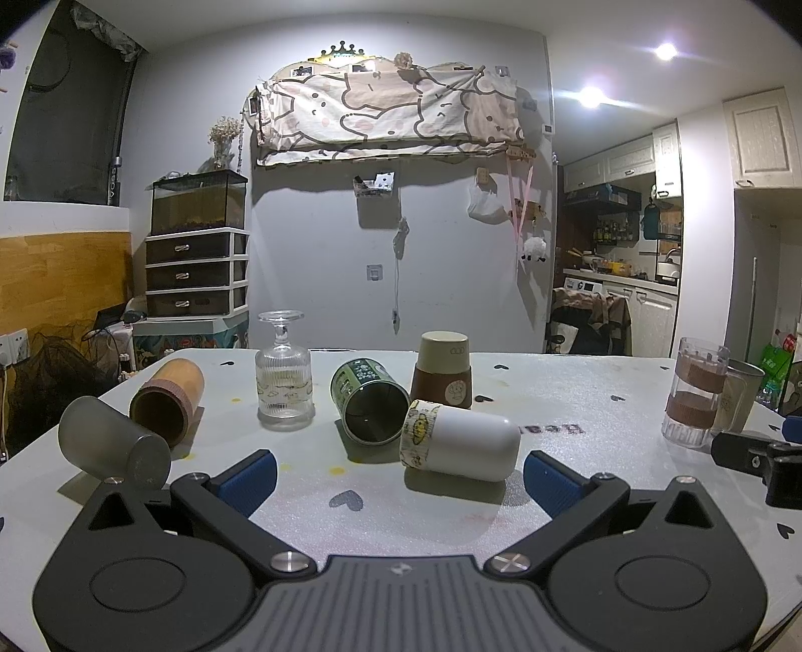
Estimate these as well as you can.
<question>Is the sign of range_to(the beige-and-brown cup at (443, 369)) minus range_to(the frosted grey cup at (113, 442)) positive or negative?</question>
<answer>positive</answer>
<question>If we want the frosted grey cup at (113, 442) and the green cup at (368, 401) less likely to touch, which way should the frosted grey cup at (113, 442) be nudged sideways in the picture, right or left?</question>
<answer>left</answer>
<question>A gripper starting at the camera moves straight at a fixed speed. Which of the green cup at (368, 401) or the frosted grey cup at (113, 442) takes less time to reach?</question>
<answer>the frosted grey cup</answer>
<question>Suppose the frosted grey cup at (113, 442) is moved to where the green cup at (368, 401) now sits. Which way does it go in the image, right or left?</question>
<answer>right</answer>
